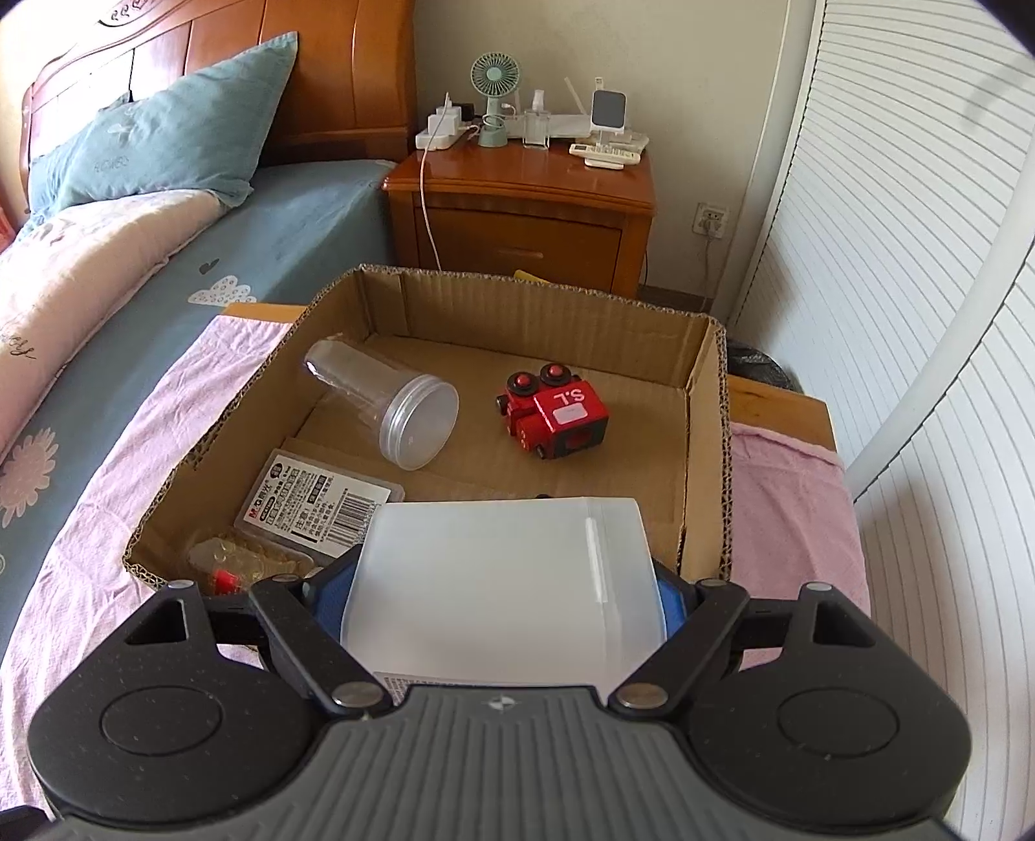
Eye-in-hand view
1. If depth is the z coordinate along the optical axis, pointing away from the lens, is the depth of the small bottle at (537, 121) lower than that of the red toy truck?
No.
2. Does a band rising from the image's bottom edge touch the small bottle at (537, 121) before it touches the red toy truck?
No.
